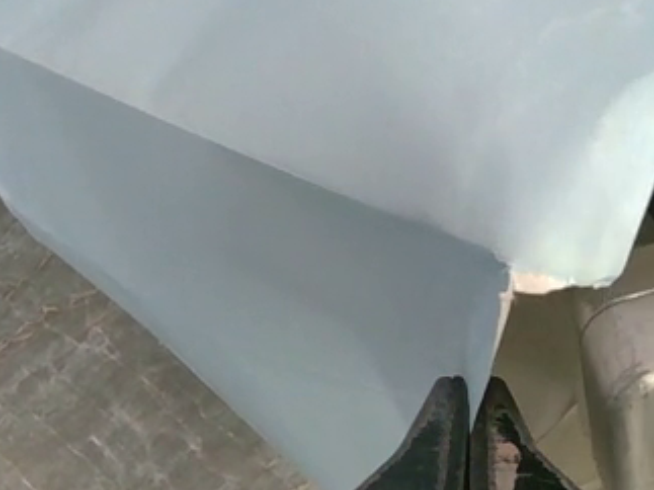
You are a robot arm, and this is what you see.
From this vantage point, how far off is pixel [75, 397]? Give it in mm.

346 mm

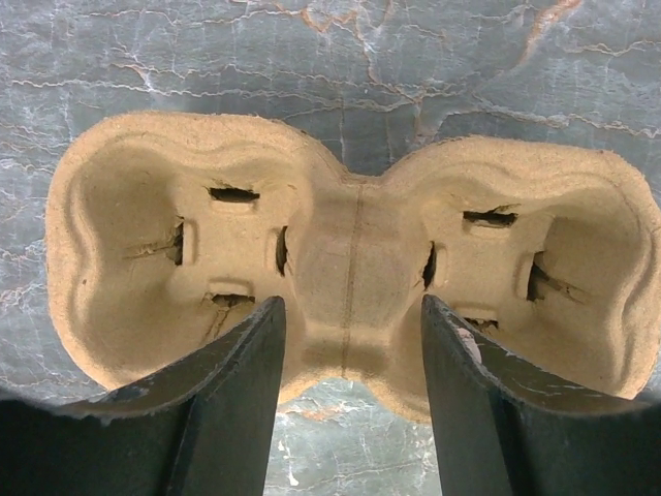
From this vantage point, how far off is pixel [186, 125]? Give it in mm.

149 mm

